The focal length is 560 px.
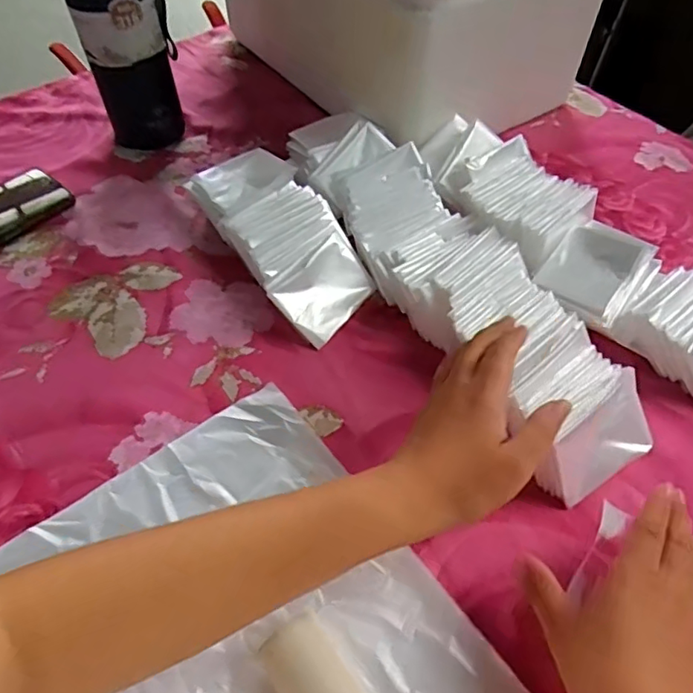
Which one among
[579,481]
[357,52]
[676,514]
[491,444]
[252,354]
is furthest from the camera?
[357,52]

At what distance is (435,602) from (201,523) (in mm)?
166

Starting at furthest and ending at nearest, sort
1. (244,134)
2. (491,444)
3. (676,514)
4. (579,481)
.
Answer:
(244,134)
(579,481)
(676,514)
(491,444)

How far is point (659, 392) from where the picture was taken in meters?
0.447

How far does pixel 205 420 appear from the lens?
43.3 cm

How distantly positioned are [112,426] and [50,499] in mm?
65

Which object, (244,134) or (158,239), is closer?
(158,239)

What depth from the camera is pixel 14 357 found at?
458 millimetres

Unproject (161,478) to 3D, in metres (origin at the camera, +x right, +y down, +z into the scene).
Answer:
(-0.133, 0.095, 0.405)

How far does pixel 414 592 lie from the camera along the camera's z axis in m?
0.358

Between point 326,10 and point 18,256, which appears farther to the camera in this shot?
point 326,10

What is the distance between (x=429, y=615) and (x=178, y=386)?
0.825ft

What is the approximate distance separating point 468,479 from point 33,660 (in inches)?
8.25

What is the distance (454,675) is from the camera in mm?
332

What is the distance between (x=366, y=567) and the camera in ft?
1.192

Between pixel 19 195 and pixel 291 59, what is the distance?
346 millimetres

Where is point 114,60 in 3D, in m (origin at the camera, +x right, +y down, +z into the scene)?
(-0.221, -0.272, 0.537)

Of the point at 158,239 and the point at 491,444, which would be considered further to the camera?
the point at 158,239

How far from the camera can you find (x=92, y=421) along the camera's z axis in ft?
1.418

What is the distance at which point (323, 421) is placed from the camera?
1.424 ft

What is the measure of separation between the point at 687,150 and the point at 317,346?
0.492 meters

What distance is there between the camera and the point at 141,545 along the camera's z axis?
264 millimetres

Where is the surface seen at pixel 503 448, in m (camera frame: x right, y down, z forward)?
(0.083, 0.054, 0.300)
